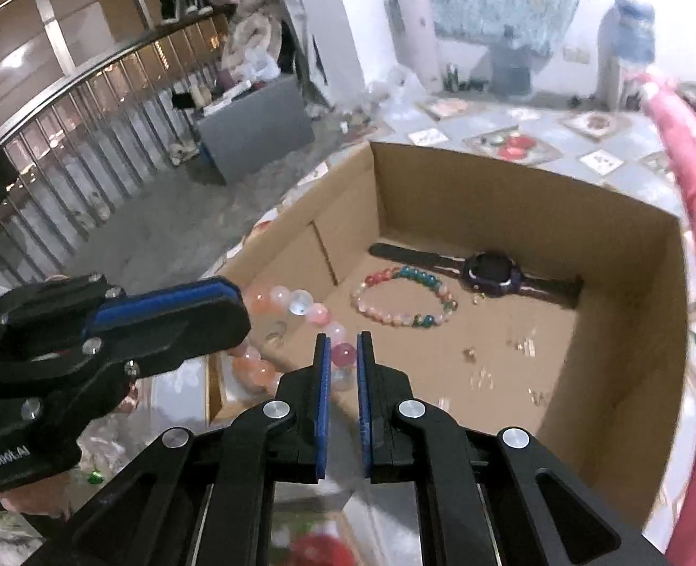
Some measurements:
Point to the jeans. no jeans in this image
How much distance separates the camera from the point at <533, 82>? No need to be exact. Spell it out. five feet
What distance separates the point at <492, 11> from the camera? No need to be exact. Spell it out. four feet
Compute the depth of the dark wristwatch in camera coordinates. No need to be exact. Spell it out. one foot
